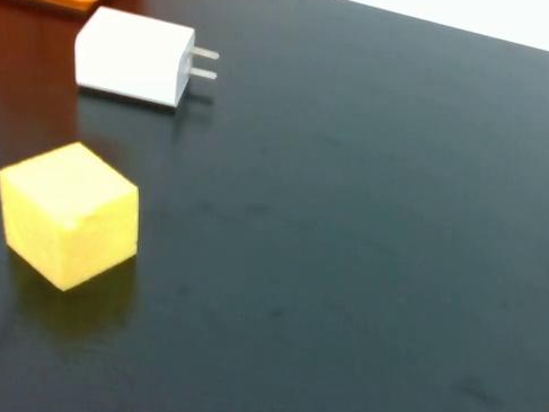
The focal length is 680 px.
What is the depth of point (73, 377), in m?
0.237
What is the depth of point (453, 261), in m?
0.331
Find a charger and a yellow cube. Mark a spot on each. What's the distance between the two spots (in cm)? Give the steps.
Charger: at (133, 55), depth ≈ 35.2 cm
Yellow cube: at (68, 206), depth ≈ 24.8 cm
Difference in the image plane ≈ 8.4 cm
Depth difference = 35.2 - 24.8 = 10.4 cm
Total distance = sqrt(difference in the image plane^2 + depth difference^2) = sqrt(8.4^2 + 10.4^2) = 13.4 cm
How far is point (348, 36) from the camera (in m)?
0.492
